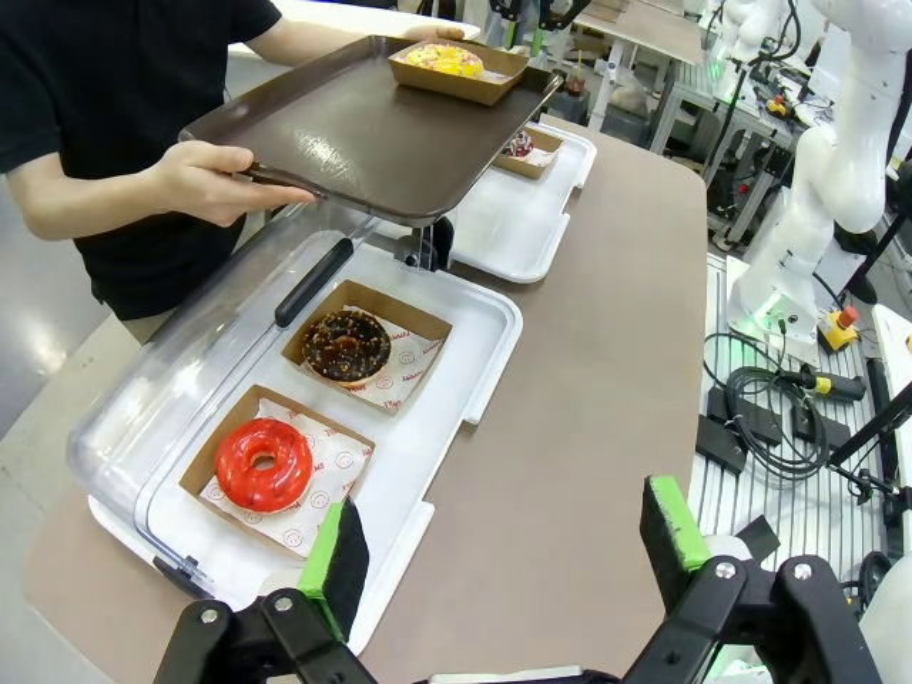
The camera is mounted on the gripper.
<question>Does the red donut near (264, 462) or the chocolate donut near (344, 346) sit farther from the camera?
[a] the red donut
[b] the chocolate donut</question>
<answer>[b]</answer>
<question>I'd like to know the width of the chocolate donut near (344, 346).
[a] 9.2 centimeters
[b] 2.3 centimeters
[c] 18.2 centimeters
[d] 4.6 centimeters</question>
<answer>[a]</answer>
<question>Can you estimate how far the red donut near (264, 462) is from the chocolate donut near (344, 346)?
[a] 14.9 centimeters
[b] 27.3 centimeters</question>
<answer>[a]</answer>
